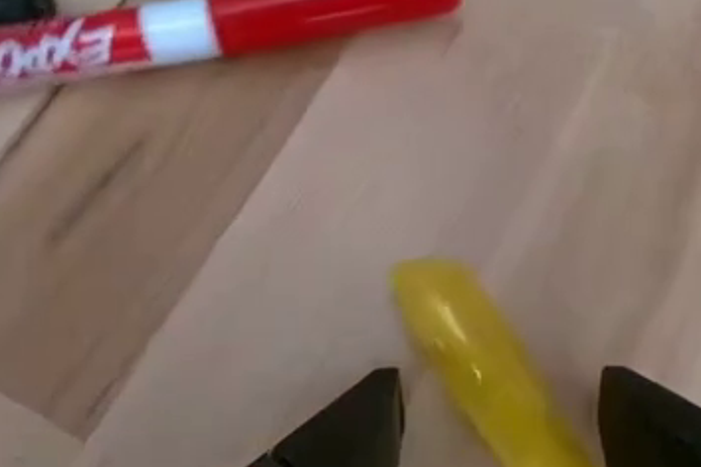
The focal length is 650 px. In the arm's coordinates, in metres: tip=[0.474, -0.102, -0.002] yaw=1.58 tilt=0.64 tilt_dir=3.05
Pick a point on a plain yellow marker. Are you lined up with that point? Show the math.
Plain yellow marker: at (515, 420)
Where the gripper would land, going straight down: (508, 393)
Gap right in the picture ≈ 0.001 m
Gap up in the picture ≈ -0.004 m
Picture right, in the arm's axes = (cos(yaw), sin(yaw)) = (cos(1.58), sin(1.58)) = (-0.009, 1.000)
Picture up, in the arm's axes = (-sin(yaw), cos(yaw)) = (-1.000, -0.009)
Move = gap right · picture right + gap up · picture up = 0.001 · (-0.009, 1.000) + (-0.004) · (-1.000, -0.009) = (0.004, 0.001) m
New position = tip + move = (0.474, -0.102) + (0.004, 0.001) = (0.478, -0.101) m
Length of the move = √(0.004² + 0.001²) = 0.004 m
Lined up (within 0.02 m)? 0.004 < 0.02, so yes
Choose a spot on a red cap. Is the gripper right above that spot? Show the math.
Red cap: at (335, 6)
Where the gripper would land, going straight down: (508, 393)
Gap right in the picture ≈ -0.032 m
Gap up in the picture ≈ 0.069 m
Picture right, in the arm's axes = (cos(yaw), sin(yaw)) = (cos(1.58), sin(1.58)) = (-0.009, 1.000)
Picture up, in the arm's axes = (-sin(yaw), cos(yaw)) = (-1.000, -0.009)
Move = gap right · picture right + gap up · picture up = -0.032 · (-0.009, 1.000) + 0.069 · (-1.000, -0.009) = (-0.069, -0.033) m
New position = tip + move = (0.474, -0.102) + (-0.069, -0.033) = (0.405, -0.135) m
Length of the move = √((-0.069)² + (-0.033)²) = 0.076 m
Lined up (within 0.02 m)? 0.076 ≥ 0.02, so no
